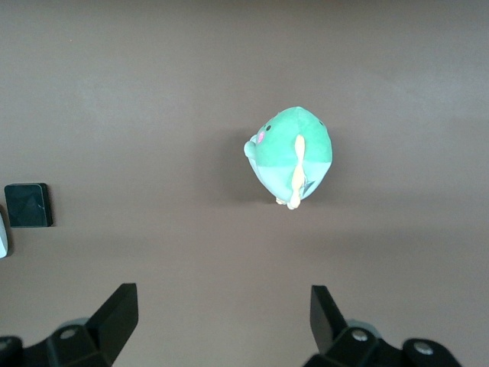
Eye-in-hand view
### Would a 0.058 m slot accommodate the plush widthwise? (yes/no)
No.

